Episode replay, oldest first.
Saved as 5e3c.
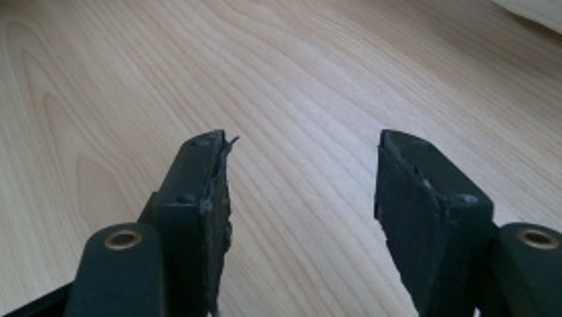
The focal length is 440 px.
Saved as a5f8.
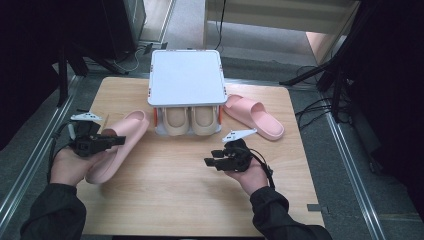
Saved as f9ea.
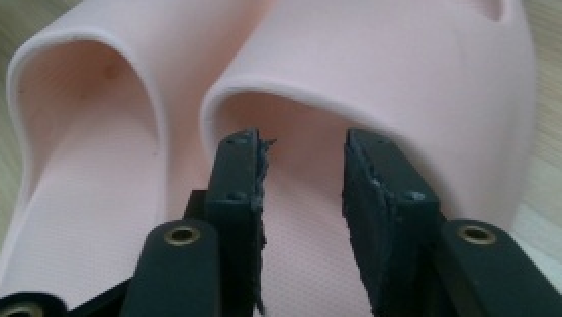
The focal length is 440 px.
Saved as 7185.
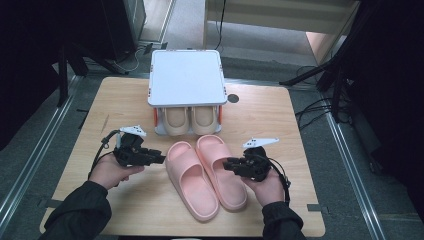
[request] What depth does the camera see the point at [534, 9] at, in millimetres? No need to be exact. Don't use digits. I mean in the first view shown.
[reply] one hundred sixty-two millimetres
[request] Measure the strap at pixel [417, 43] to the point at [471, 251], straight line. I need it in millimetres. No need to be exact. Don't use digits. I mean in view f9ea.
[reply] eighty-six millimetres
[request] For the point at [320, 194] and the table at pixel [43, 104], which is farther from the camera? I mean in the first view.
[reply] the table at pixel [43, 104]
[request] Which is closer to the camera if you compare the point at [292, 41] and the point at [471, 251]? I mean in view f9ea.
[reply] the point at [471, 251]
